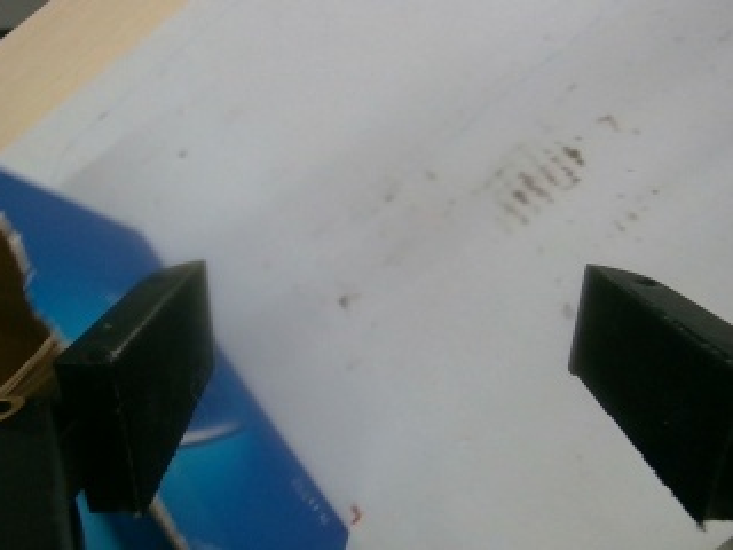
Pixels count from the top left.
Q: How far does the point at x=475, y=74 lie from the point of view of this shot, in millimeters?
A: 342 mm
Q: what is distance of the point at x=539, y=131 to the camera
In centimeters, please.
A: 33.6 cm
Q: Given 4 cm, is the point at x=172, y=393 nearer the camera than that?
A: no
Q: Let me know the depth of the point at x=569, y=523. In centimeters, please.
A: 30.8 cm
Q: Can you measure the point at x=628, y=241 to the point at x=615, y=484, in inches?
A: 6.0 in
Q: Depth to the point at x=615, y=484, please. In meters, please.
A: 0.310 m
